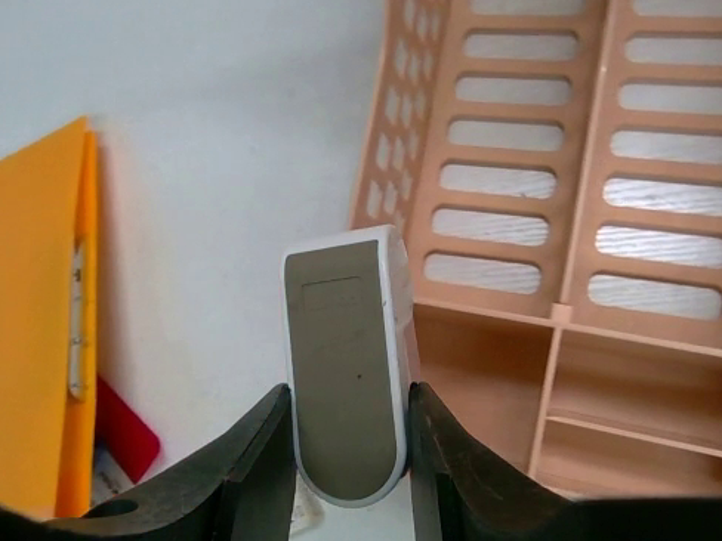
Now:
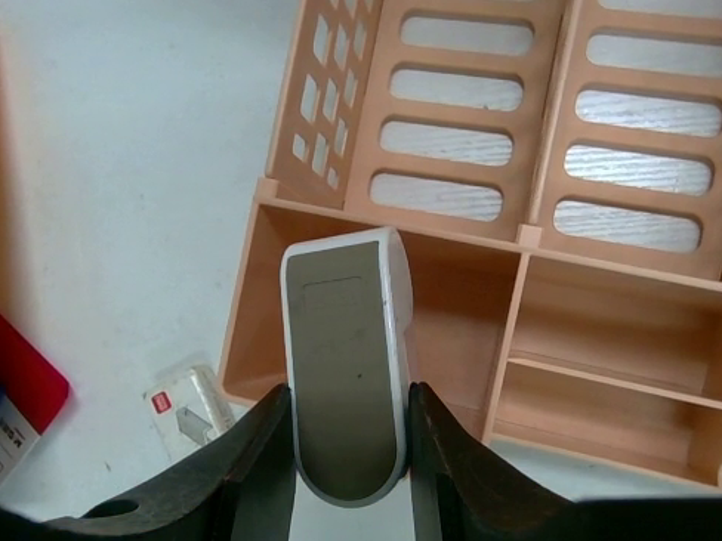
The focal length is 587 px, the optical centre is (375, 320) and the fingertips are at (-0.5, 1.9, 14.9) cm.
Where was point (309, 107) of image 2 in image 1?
[373, 204]
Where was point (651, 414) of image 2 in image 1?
[685, 468]
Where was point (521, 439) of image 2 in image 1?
[562, 490]
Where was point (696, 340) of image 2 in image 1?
out of view
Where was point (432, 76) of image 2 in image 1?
[476, 169]
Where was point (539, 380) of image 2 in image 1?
[579, 437]
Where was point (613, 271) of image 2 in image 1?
[636, 342]
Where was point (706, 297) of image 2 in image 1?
out of view
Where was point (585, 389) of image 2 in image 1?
[622, 445]
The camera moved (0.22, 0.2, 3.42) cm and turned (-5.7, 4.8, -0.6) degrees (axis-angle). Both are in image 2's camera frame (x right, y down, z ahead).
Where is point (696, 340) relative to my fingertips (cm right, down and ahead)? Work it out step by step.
Same point in image 1: out of view, so can't triangulate
Estimated depth ~ 22.3 cm
Right of the camera = (x - centre x) * depth / focal length = (696 - 375) * 22.3 / 587 = 12.2 cm
Down from the camera = (y - centre y) * depth / focal length = (340 - 320) * 22.3 / 587 = 0.8 cm
From the fingertips = (right, down, depth) - fingertips = (12.2, 0.8, 22.3) - (-0.5, 1.9, 14.9) = (12.7, -1.1, 7.4) cm
Between the fingers? no
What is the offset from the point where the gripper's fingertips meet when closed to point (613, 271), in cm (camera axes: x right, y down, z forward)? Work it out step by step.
Same point in image 1: (636, 342)
Lens distortion: small
Without the rotation = (636, 342) rotated by (5.7, -4.8, 0.6) degrees = (579, 286)
Shift in x = 579 - 613 = -34 px
Pixels from centre = 579 - 375 = 204 px
Depth = (focal length * move right - pixels from centre * move ahead) / shift = (587 * 0.22 - 204 * 3.42) / (-34) = (129.14 - 697.68) / (-34) = -568.54 / (-34) = 16.7 cm
Right of the camera = (x - centre x) * depth / focal length = (613 - 375) * 16.7 / 587 = 6.8 cm
Down from the camera = (y - centre y) * depth / focal length = (271 - 320) * 16.7 / 587 = -1.4 cm
From the fingertips = (right, down, depth) - fingertips = (6.8, -1.4, 16.7) - (-0.5, 1.9, 14.9) = (7.3, -3.3, 1.8) cm
Between the fingers? no
